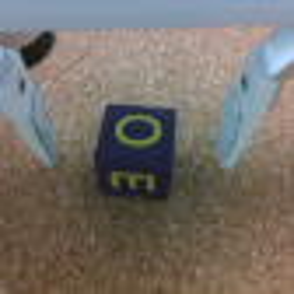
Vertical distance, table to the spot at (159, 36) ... 0.0 cm
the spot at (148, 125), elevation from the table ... 3.5 cm
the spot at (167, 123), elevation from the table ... 3.5 cm
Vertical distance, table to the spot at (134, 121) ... 3.5 cm
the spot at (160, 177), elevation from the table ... 2.5 cm
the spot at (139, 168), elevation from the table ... 3.0 cm
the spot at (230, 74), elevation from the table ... 0.0 cm
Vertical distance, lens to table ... 16.9 cm
